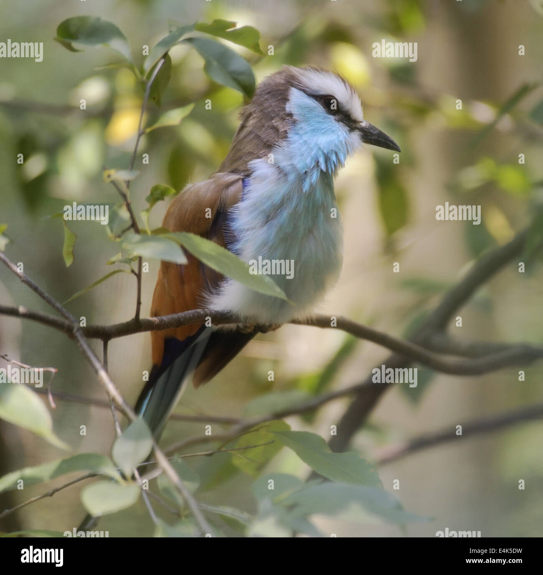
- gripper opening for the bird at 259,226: 0.10 m
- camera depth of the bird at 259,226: 0.48 m
